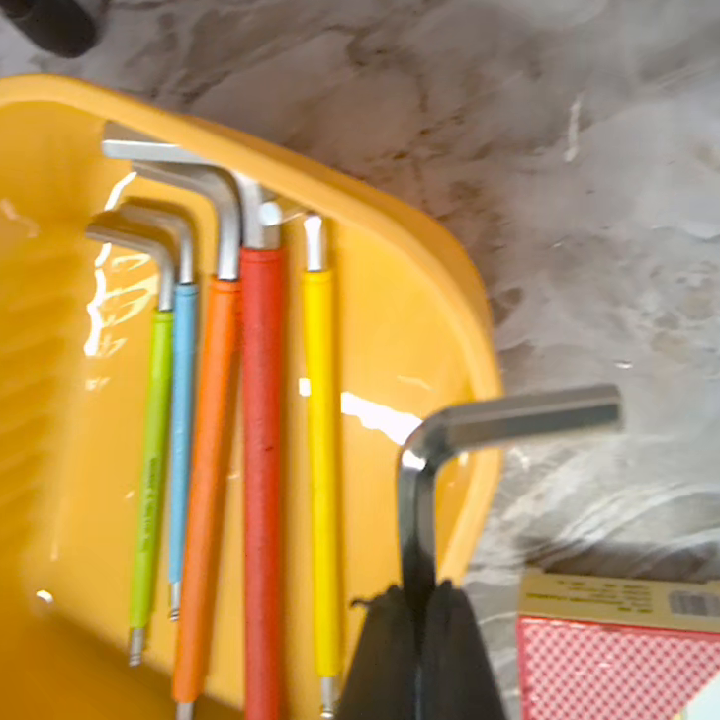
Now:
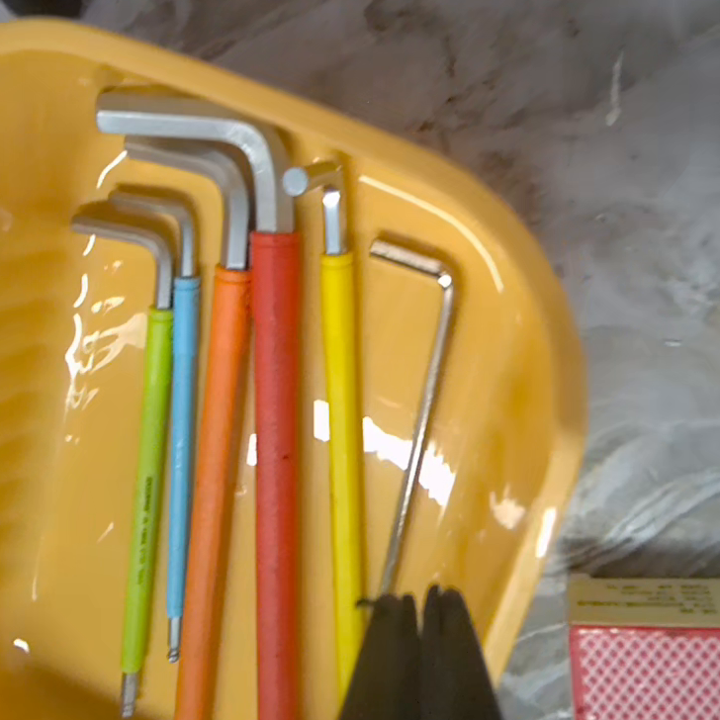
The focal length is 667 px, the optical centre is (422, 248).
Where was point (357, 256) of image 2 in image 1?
[338, 272]
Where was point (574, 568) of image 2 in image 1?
[529, 562]
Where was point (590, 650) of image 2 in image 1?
[535, 638]
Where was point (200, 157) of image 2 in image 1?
[197, 178]
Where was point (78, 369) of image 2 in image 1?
[93, 357]
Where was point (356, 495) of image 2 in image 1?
[333, 484]
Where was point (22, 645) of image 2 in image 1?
[45, 596]
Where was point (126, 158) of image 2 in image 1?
[134, 176]
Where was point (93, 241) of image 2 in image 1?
[106, 248]
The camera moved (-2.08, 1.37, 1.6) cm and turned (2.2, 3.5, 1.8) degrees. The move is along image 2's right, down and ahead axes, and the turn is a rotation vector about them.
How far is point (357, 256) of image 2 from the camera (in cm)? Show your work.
In image 1: (338, 272)
Lens distortion: small
Without the rotation = (338, 272) rotated by (-2.2, -3.5, -1.8) degrees = (297, 301)
Parallax in x = 297 - 357 = -60 px
Pixels from centre = 297 - 422 = -125 px
Depth = (focal length * move right - pixels from centre * move ahead) / parallax = (667 * (-2.08) - (-125) * 1.6) / (-60) = (-1387.36 - (-200)) / (-60) = -1187.36 / (-60) = 19.8 cm
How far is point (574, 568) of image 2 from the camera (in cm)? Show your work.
In image 1: (529, 562)
Lens distortion: small, but non-square pixels can throw off triangulation
Estimated depth ≈ 20.0 cm
